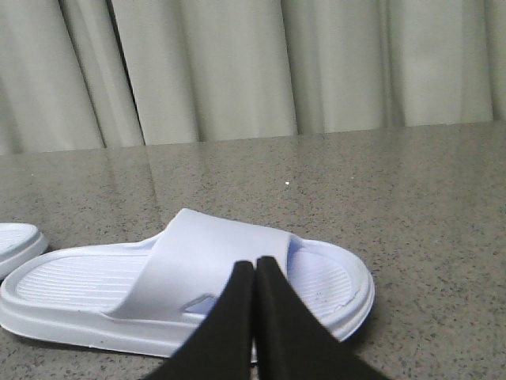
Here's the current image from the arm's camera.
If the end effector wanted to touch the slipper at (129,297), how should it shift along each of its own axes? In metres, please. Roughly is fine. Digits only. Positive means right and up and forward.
(-0.07, -0.06, +0.08)
